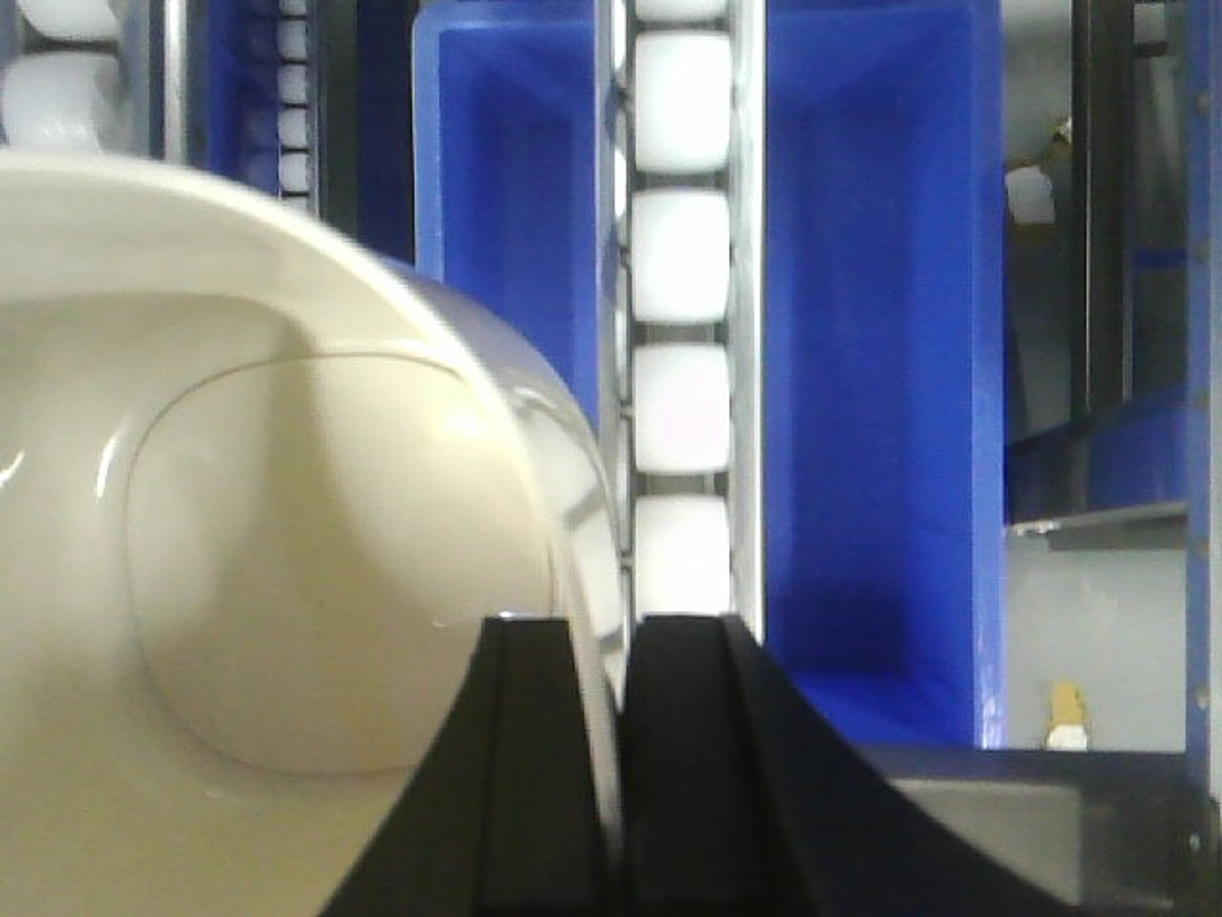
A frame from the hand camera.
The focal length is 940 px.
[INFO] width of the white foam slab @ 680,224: 2.3cm
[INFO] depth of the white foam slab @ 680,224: 22.0cm
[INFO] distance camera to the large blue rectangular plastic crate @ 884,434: 70.8cm
